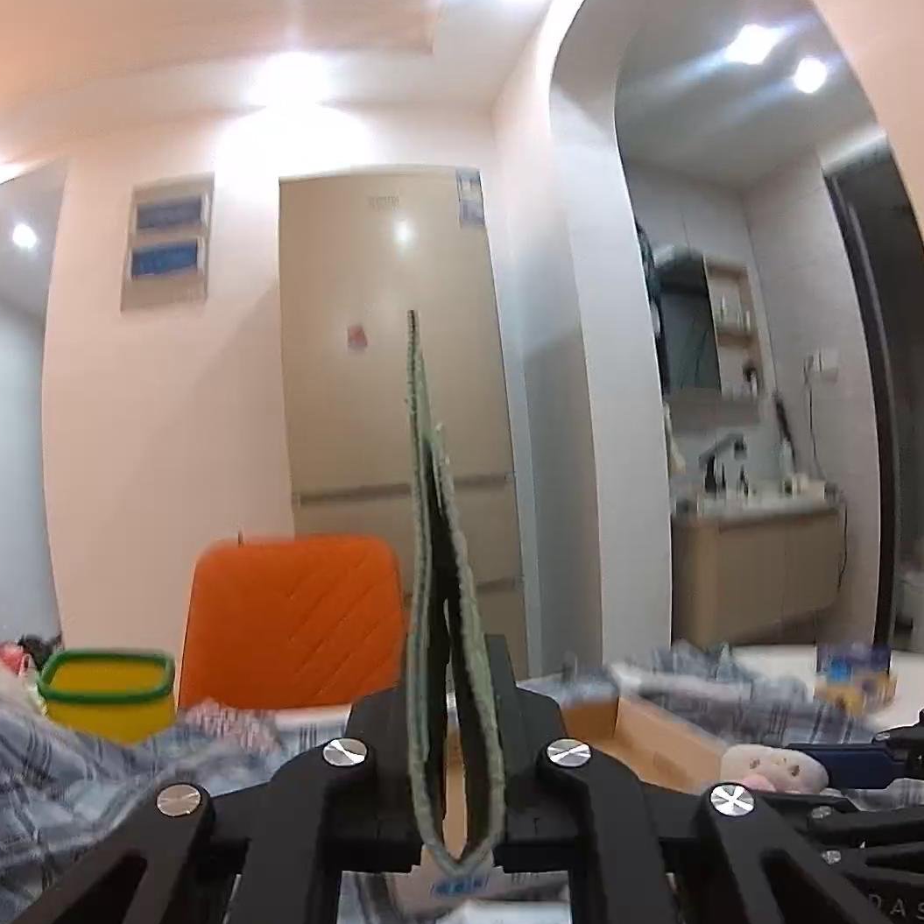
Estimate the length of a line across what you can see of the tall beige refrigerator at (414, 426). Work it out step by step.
Physical size ≈ 51.0 cm
Edge pixels: (287, 437), (507, 418)
Apparent size = √((507 - 287)² + (437 - 418)²) = 221 px
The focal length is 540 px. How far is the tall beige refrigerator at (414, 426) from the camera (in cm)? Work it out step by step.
Distance from the camera = focal length × physical size / apparent size = 540 × 51.0 / 221 = 124.6 cm
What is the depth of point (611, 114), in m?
1.361
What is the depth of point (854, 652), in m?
0.486
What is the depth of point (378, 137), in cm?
166.0
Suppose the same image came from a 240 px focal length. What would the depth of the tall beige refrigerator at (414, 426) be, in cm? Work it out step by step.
Distance from the camera = focal length × physical size / apparent size = 240 × 51.0 / 221 = 55.4 cm
